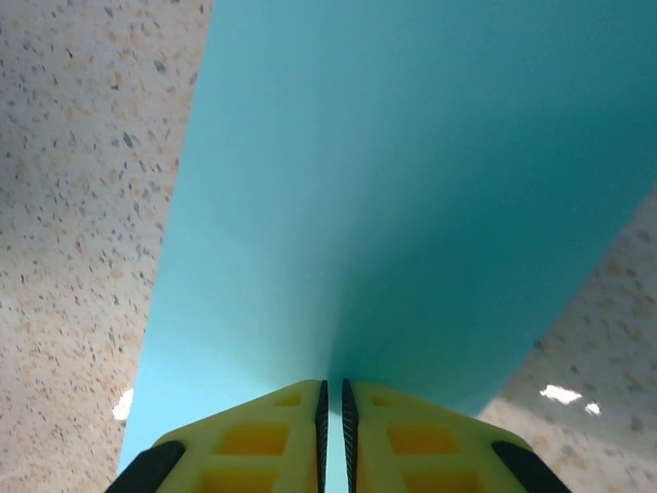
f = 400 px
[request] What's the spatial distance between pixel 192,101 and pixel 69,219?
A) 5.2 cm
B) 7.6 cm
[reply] B
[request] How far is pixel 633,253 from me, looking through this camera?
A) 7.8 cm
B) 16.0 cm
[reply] A
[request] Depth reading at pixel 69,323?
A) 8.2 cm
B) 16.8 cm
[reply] B
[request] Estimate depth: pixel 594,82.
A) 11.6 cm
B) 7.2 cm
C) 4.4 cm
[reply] B
